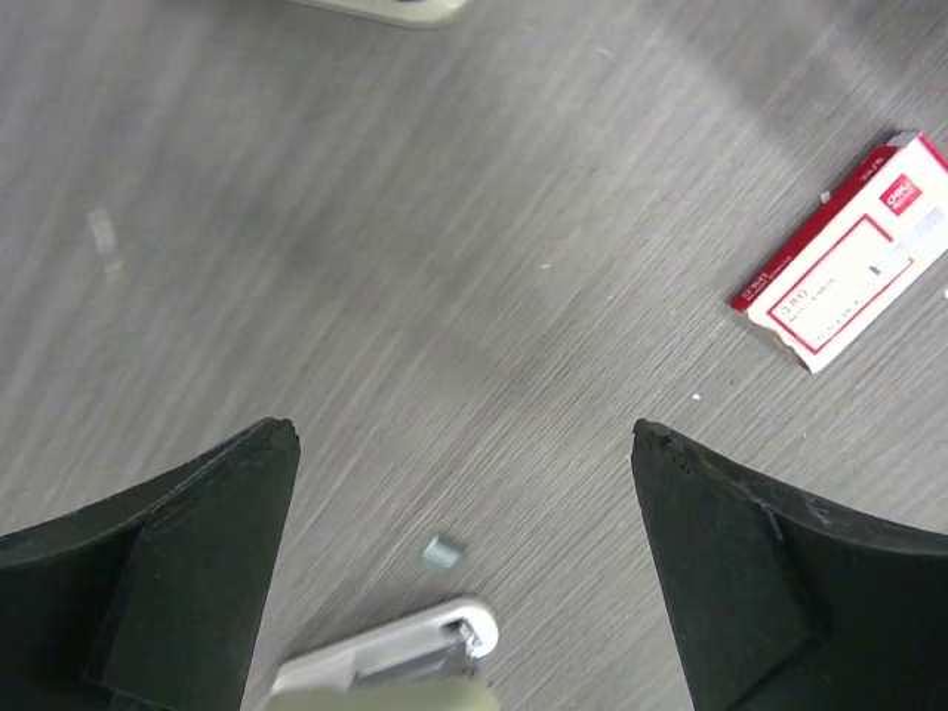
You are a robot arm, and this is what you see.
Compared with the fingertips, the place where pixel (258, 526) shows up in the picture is lower.
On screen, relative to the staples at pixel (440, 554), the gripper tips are higher.
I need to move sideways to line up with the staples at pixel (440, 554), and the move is 1.1 cm to the left.
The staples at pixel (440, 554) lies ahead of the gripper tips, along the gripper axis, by 1.0 cm.
